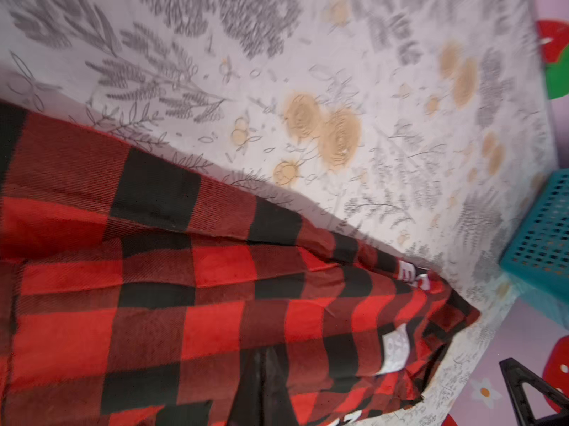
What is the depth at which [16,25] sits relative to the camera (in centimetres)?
9.3

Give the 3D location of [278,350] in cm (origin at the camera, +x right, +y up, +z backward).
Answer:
(-0.5, -9.8, -17.7)

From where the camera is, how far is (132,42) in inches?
4.55

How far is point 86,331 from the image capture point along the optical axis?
10.7 centimetres

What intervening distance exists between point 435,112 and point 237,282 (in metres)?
0.252

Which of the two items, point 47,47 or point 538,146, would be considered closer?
point 47,47

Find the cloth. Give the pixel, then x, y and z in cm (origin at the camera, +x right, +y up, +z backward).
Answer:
(152, 295), at (-7.1, -4.1, -12.0)

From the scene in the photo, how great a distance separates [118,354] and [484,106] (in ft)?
1.359

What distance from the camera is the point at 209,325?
144 millimetres

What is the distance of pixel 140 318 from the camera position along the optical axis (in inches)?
4.76

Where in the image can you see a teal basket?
(559,236)

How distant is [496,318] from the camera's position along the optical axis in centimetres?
61.1

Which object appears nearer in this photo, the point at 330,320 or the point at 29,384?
the point at 29,384

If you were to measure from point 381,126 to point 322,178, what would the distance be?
0.240 ft

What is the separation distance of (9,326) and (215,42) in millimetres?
163

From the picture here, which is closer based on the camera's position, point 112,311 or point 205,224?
point 112,311

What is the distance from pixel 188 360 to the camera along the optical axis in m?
0.137

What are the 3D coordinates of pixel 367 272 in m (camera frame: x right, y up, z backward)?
(0.073, -0.050, -0.218)

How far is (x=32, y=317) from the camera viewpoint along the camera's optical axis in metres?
0.093
